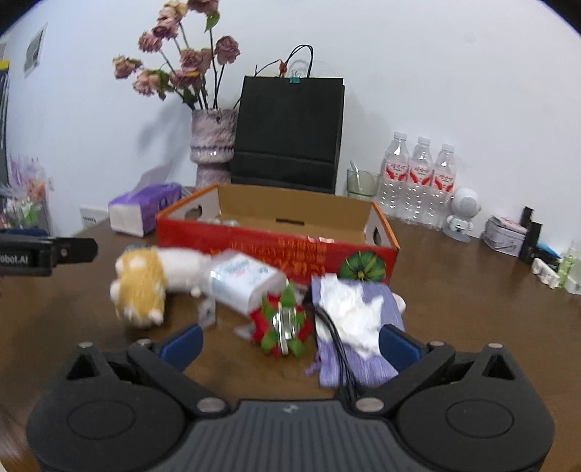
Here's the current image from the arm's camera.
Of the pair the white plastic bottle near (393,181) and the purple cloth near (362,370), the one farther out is the white plastic bottle.
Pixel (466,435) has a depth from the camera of 3.9 centimetres.
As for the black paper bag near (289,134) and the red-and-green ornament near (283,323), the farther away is the black paper bag.
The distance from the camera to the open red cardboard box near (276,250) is 33.6 centimetres.
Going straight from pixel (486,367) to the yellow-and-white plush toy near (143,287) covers 27.9 centimetres.
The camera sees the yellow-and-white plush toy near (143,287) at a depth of 24.5 centimetres.
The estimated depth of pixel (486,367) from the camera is 6.6 centimetres.
